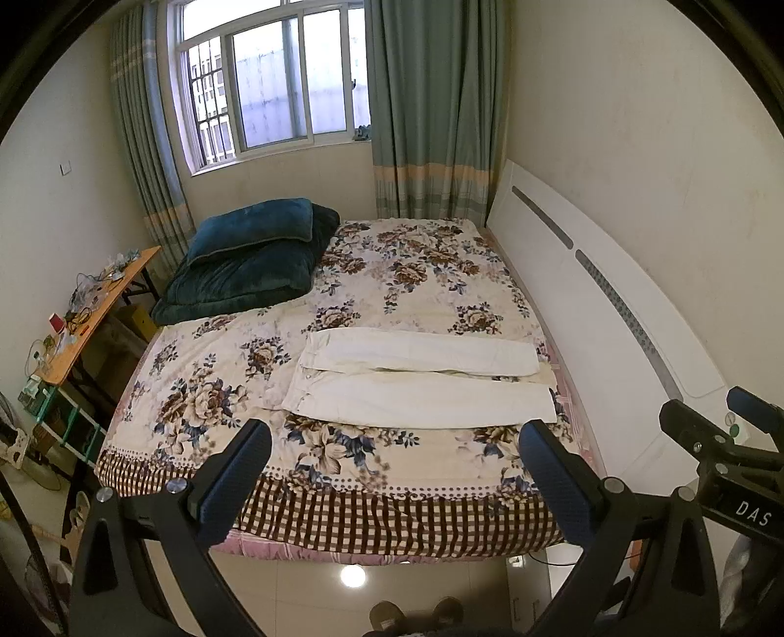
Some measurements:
(1) Given the floral blanket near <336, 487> and the smooth white fabric near <338, 348>, return the one farther from the camera.
Solution: smooth white fabric
(2) Need the smooth white fabric near <338, 348>'s length. (Unit: m) Digits only.
Solution: 0.782
(3) How far is the smooth white fabric near <338, 348> to the floral blanket near <336, 487>, in m? Digits only.
Solution: 0.467
